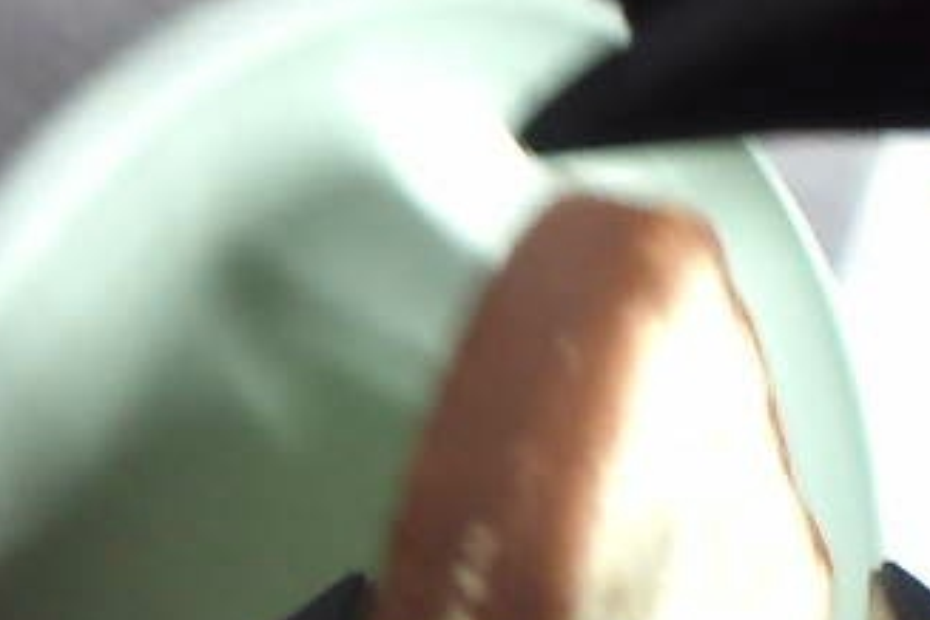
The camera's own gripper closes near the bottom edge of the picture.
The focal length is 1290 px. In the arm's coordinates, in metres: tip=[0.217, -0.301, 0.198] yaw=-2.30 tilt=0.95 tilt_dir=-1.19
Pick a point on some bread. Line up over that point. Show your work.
Bread: at (607, 607)
Spot straight below the gripper: (637, 604)
Offset right in the image ≈ -0.015 m
Offset up in the image ≈ -0.006 m
Image right, in the arm's axes = (cos(yaw), sin(yaw)) = (cos(-2.30), sin(-2.30)) = (-0.666, -0.746)
Image up, in the arm's axes = (-sin(yaw), cos(yaw)) = (0.746, -0.666)
Move = offset right × image right + offset up × image up = -0.015 × (-0.666, -0.746) + (-0.006) × (0.746, -0.666) = (0.006, 0.015) m
Target = tip + move = (0.217, -0.301) + (0.006, 0.015) = (0.223, -0.286) m
Distance to move = √(0.006² + 0.015²) = 0.016 m
Already lined up (within 0.02 m)? 0.016 < 0.02, so yes
